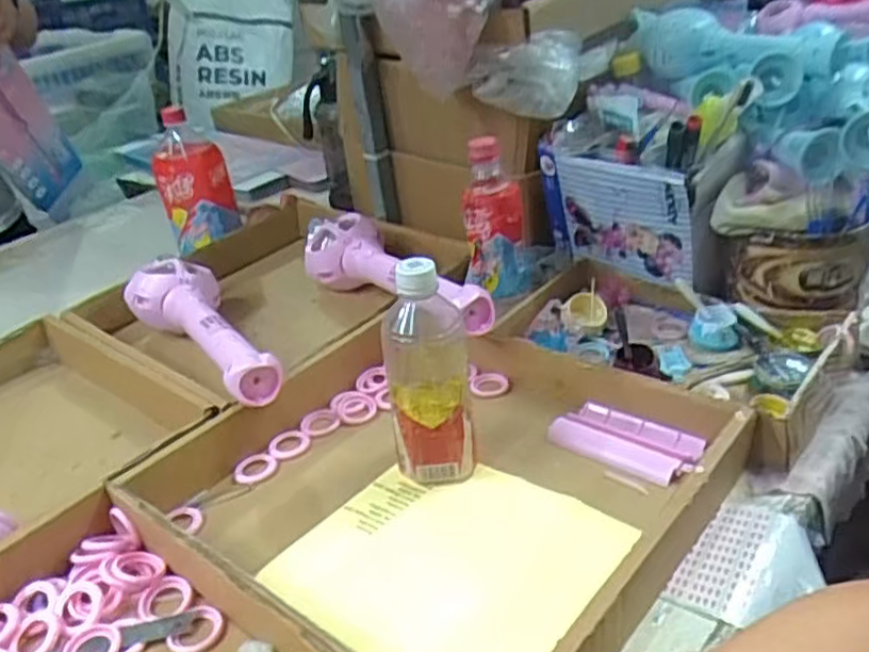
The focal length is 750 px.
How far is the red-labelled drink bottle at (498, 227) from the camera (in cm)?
78.0
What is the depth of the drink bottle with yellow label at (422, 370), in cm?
59.2
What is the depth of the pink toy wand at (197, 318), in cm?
77.3
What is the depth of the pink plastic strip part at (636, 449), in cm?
62.9
